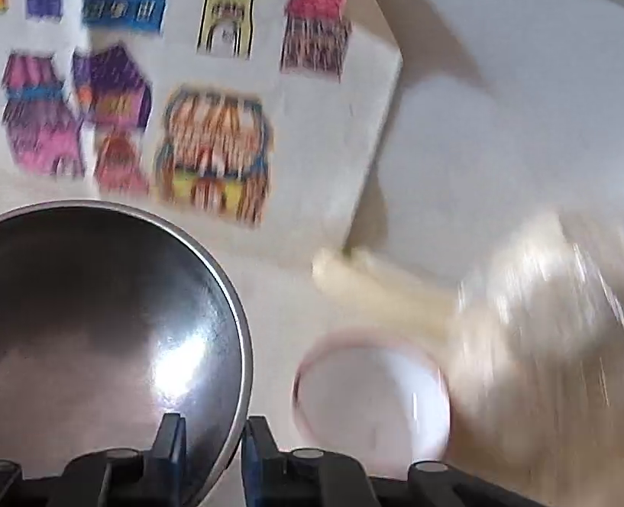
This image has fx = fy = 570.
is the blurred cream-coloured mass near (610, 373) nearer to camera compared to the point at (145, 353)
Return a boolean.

false

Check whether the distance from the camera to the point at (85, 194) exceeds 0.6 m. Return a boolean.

false

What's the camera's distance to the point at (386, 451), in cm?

30

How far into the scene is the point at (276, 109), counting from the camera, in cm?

33

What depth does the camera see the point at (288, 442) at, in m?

0.30

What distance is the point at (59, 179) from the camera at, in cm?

41

